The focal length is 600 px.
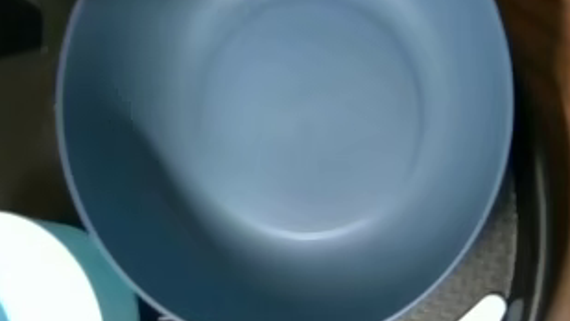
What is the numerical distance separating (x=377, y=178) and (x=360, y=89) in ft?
0.139

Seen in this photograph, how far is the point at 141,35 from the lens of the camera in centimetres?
30.5

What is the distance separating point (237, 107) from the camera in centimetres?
31.1

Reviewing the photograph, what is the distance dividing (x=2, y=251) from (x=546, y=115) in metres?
0.293

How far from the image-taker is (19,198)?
1.202 ft

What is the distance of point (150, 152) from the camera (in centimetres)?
31.8

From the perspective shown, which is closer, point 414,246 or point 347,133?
point 414,246

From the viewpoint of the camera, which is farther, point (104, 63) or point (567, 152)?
point (104, 63)

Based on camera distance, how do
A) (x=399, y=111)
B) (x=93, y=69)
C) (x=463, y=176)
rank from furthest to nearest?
(x=93, y=69), (x=399, y=111), (x=463, y=176)

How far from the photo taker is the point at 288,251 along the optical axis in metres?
0.297

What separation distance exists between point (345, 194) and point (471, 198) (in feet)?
0.241

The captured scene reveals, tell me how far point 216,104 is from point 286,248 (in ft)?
0.264

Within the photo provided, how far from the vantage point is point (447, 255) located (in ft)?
0.743

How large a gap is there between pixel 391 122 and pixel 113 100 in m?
0.134

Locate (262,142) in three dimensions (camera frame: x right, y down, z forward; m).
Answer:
(-0.010, -0.008, 0.306)

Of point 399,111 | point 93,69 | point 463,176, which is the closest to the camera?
point 463,176

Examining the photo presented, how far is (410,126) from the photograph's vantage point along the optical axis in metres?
0.274

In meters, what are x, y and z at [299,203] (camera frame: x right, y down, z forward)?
(0.008, 0.021, 0.298)

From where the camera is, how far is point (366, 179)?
0.283m

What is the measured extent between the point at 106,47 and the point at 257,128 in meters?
0.077

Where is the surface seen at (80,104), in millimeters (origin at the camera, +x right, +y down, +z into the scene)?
(-91, -25, 297)

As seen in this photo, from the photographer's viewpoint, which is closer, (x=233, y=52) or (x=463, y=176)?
(x=463, y=176)

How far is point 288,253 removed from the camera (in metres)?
0.297
